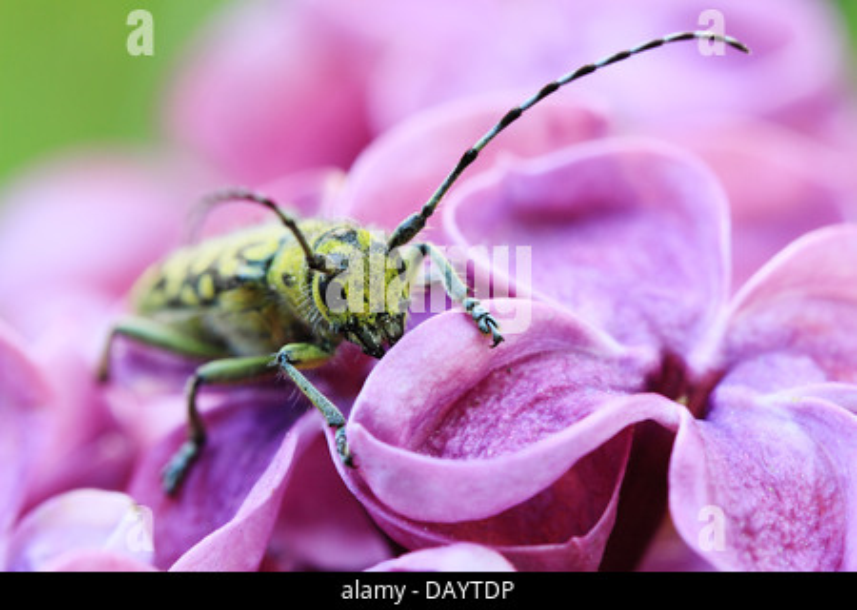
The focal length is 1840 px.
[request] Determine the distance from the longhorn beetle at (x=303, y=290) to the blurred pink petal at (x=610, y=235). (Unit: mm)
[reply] 9 mm or so.
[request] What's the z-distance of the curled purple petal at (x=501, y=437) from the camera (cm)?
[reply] 4.2 cm or so.
